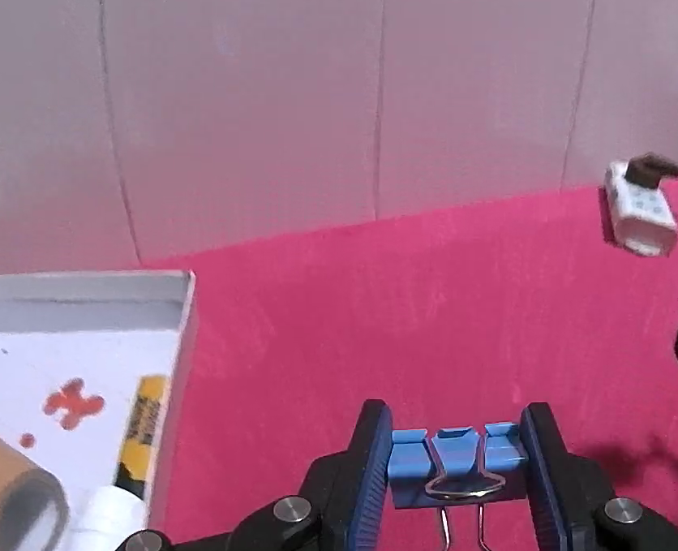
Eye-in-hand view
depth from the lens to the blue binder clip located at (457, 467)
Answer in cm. about 9.8 cm
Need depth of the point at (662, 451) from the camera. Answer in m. about 0.201 m
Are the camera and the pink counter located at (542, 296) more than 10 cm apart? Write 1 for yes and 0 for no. 1
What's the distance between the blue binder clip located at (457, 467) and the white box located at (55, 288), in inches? about 11.0 in
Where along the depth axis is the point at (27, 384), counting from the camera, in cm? about 25.9 cm
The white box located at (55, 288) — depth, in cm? about 28.4 cm
